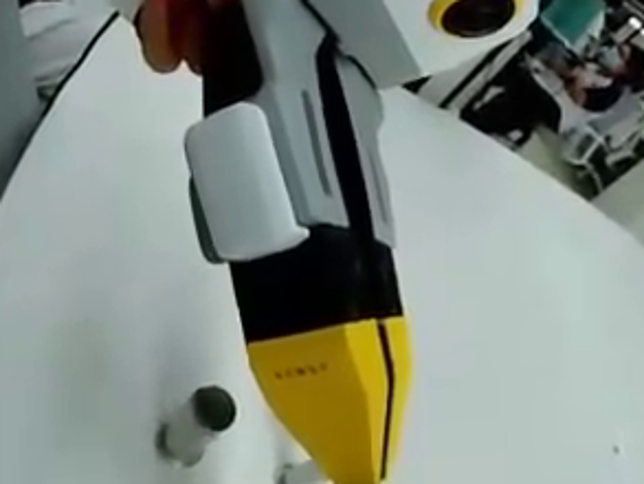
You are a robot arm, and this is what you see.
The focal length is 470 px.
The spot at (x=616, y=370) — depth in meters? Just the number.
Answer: 0.491
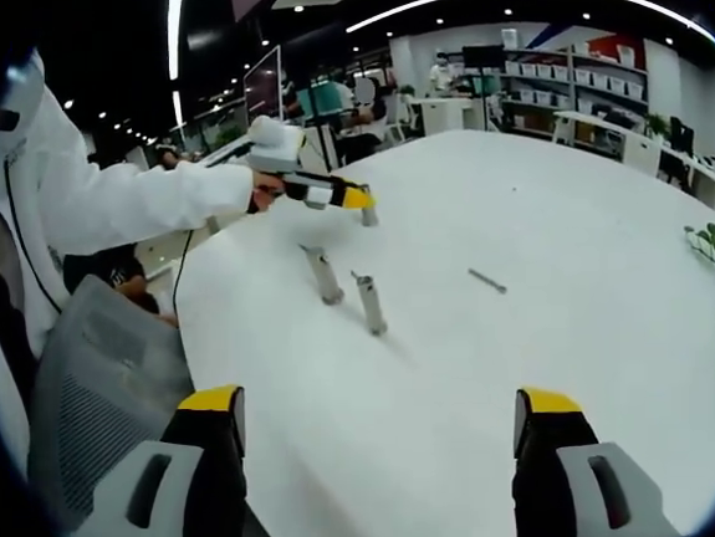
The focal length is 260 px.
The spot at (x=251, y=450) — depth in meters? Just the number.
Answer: 0.167
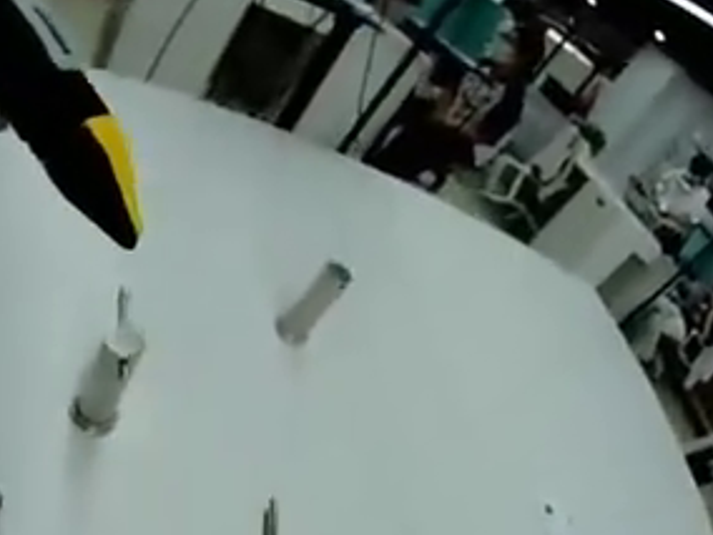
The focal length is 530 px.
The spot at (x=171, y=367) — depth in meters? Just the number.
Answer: 0.295
